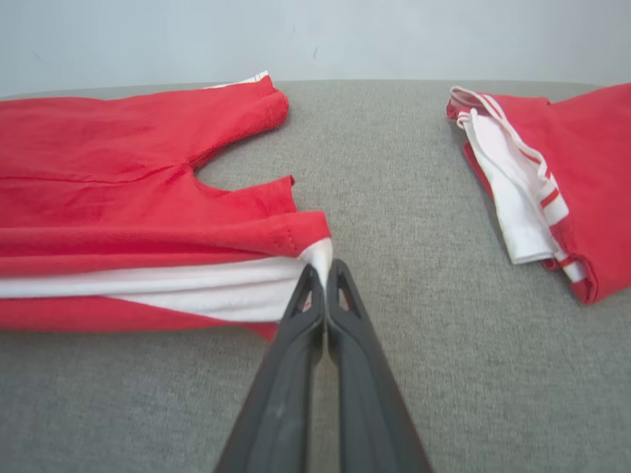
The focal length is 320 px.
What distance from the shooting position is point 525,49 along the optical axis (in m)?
0.471

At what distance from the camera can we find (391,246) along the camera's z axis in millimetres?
178

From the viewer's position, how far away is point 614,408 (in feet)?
0.383

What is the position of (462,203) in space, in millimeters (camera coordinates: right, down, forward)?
(91, -20, 194)

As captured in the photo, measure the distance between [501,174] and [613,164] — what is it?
2.49 inches

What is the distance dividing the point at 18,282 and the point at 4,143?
17.5 centimetres

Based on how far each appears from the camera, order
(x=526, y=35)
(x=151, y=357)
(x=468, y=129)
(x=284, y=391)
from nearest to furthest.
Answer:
(x=284, y=391) < (x=151, y=357) < (x=468, y=129) < (x=526, y=35)

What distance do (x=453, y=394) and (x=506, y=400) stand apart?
0.069ft

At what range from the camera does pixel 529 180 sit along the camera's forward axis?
0.171m

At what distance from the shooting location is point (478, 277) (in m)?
0.160

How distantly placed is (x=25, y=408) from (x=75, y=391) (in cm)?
2.4

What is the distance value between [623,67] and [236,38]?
2.050 ft

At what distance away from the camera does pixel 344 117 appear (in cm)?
28.4

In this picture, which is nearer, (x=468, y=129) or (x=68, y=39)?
(x=468, y=129)

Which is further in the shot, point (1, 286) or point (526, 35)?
point (526, 35)

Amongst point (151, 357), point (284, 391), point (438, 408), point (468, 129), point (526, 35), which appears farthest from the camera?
point (526, 35)

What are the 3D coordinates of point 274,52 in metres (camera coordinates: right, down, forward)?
(-0.070, -0.314, 0.549)

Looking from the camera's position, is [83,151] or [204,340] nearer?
[204,340]

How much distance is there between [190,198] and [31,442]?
14.2 centimetres

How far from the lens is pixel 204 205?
0.206 meters

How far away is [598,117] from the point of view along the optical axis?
197 mm

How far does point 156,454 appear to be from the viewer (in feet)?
0.424

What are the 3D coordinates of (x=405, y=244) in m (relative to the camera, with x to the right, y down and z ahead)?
(0.050, 0.004, 0.178)
